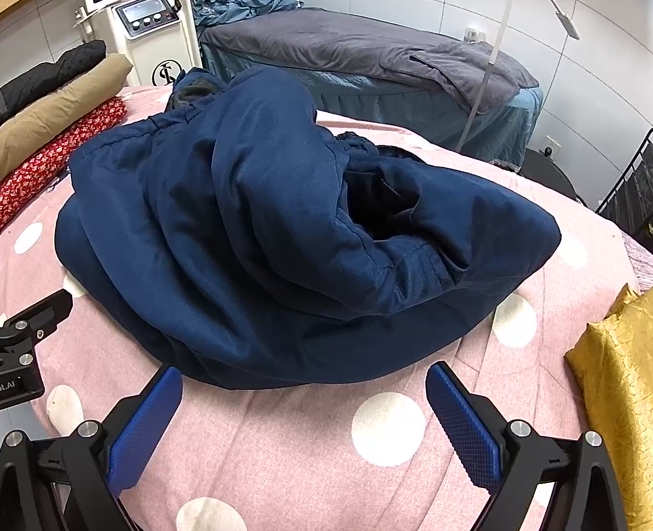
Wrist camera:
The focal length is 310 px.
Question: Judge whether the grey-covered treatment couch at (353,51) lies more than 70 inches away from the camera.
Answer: Nope.

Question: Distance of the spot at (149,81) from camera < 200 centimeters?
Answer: Yep.

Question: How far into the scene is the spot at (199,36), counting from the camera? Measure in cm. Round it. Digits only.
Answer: 121

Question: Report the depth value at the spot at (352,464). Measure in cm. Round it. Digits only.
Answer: 22

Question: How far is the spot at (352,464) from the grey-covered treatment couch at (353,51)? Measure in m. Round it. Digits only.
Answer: 1.07

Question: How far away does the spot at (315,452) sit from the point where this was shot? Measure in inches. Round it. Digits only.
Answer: 9

